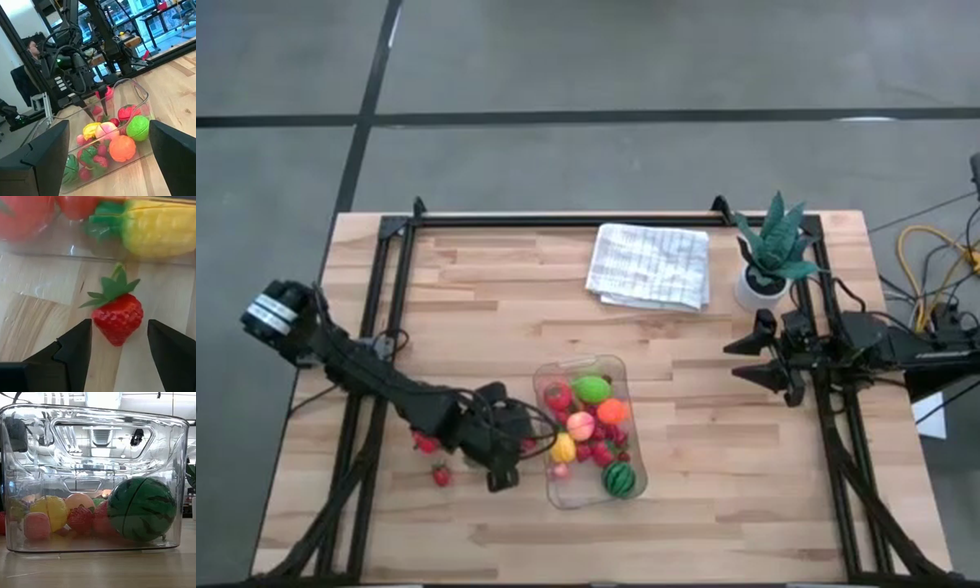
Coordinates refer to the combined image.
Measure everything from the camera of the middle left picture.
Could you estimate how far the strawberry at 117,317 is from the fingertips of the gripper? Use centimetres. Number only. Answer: 1.1
